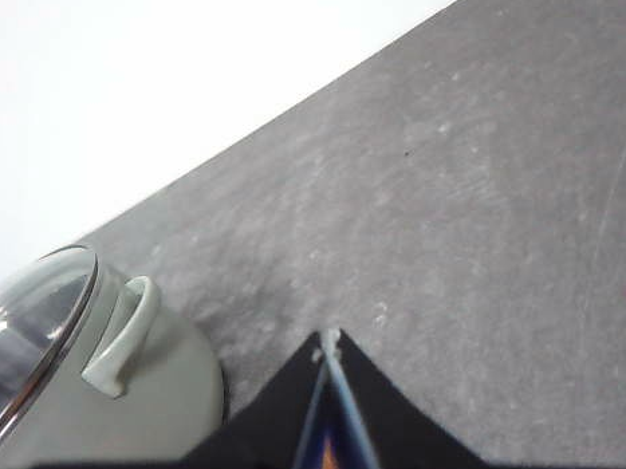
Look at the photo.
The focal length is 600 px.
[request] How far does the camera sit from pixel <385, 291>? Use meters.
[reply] The depth is 0.415 meters.
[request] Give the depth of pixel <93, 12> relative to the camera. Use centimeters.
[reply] It's 77.5 centimeters away.
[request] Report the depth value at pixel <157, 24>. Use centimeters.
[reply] Estimated at 77.6 centimeters.
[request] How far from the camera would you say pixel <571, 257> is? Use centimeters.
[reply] 33.0 centimeters or so.
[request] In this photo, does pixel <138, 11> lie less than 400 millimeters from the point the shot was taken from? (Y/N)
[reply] N
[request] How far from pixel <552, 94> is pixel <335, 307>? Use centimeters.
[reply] Around 22.9 centimeters.
